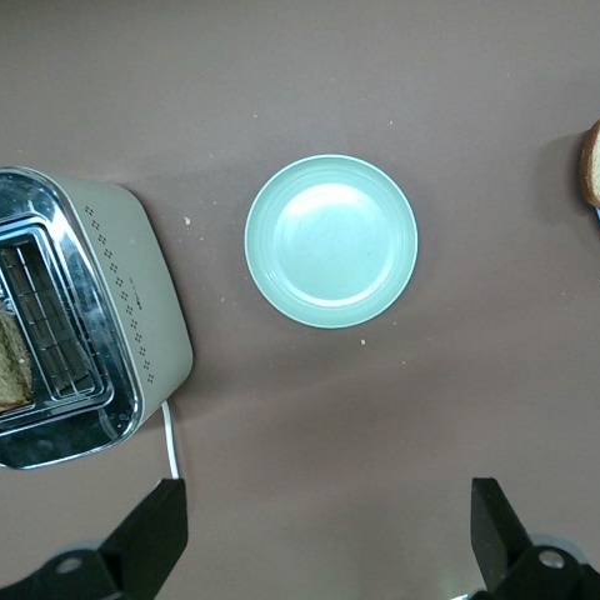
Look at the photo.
Q: To get the toaster closer to the gripper, should someone slide it right or left in the camera image?
A: right
Q: For the shortest reach from an image edge to the toaster, should the arm enter from the left or right edge?
A: left
